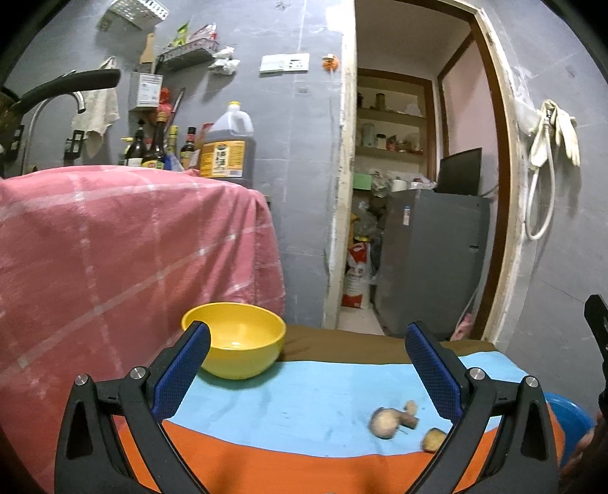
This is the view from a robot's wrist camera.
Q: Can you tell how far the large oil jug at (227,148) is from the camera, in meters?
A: approximately 0.493 meters
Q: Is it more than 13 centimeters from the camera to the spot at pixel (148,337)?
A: yes
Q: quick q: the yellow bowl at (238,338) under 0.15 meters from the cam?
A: no
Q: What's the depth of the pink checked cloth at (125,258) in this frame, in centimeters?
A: approximately 18.5 centimeters
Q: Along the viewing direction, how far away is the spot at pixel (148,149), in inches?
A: approximately 20.9 inches
